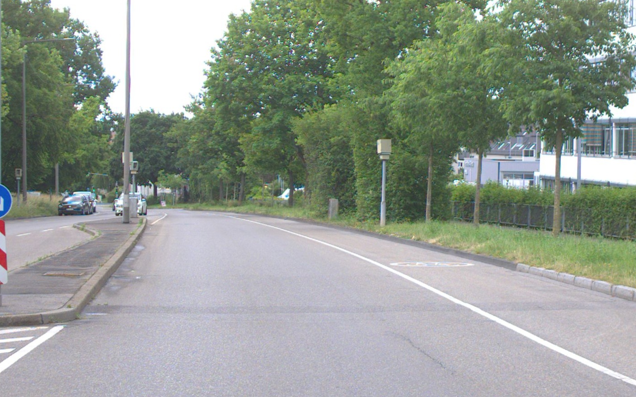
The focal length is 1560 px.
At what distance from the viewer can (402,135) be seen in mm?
55074

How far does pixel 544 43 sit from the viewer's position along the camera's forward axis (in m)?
33.0

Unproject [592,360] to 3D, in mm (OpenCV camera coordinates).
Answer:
(2471, 1456, 14040)

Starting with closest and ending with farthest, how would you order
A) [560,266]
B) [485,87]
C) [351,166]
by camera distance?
[560,266], [485,87], [351,166]

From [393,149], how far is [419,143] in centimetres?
245

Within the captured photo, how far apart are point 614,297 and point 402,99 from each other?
29288mm

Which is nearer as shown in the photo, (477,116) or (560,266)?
(560,266)

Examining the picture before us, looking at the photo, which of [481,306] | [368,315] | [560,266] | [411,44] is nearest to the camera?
[368,315]

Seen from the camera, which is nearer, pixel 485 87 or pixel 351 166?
pixel 485 87

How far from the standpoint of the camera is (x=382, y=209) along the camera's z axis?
54.6 meters

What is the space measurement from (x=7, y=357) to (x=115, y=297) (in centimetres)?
733

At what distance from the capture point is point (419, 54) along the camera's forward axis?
50.3 meters

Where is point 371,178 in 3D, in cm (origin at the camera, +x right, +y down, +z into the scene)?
(193, -71, 5606)

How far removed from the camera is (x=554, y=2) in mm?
32557

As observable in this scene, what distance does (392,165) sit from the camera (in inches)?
2168

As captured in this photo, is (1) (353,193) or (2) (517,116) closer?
(2) (517,116)

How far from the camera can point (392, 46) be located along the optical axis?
181 ft

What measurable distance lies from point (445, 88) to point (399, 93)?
686 cm

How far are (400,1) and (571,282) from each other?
34.5m

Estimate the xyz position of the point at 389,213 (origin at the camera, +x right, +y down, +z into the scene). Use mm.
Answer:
(2522, 499, 54573)

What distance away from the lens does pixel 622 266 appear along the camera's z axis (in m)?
23.6

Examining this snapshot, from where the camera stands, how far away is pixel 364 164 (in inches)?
2597

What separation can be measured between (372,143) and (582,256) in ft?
95.8
